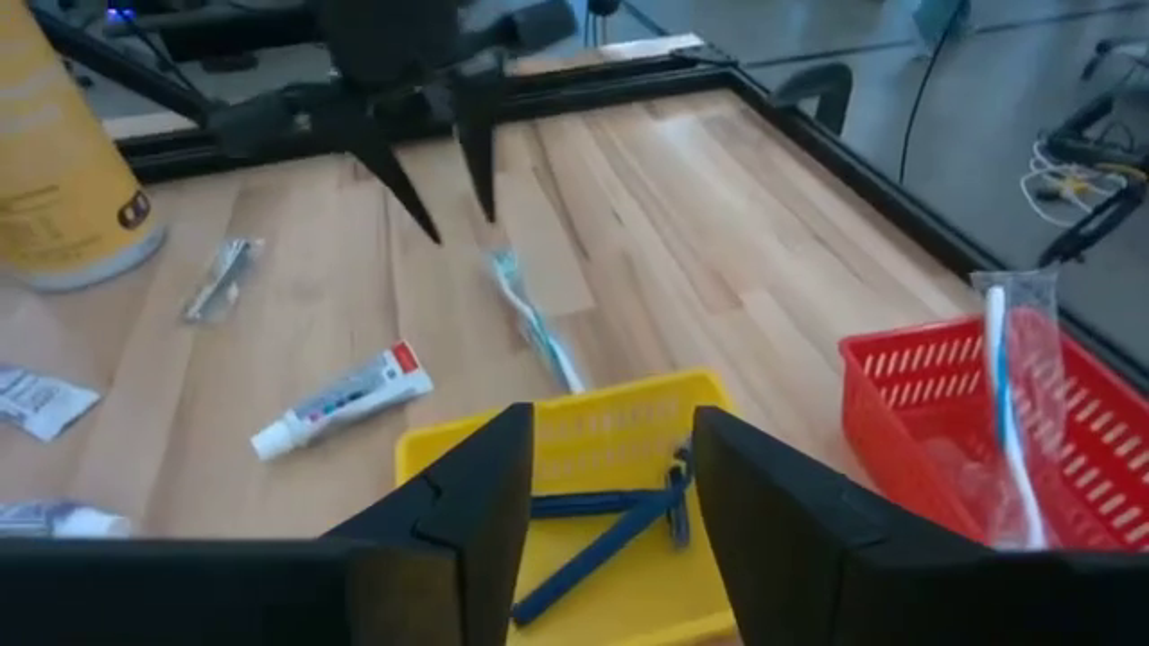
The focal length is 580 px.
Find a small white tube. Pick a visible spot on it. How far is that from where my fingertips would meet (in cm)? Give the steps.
Where the fingertips would meet: pixel (626, 424), depth ≈ 10.9 cm
Small white tube: pixel (388, 383), depth ≈ 34.6 cm
Ahead = object depth - fingertip depth = 34.6 - 10.9 = 23.7 cm
Right of the fingertips ≈ -11.9 cm
Down from the fingertips ≈ 1.6 cm
Straight-line distance = √(ahead² + right² + down²) = √(23.7² + (-11.9)² + 1.6²) = 26.6 cm
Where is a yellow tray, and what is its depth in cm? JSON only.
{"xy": [649, 602], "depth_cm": 25.7}
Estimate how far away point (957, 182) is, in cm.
204.5
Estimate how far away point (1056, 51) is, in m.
2.84
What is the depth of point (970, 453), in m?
0.30
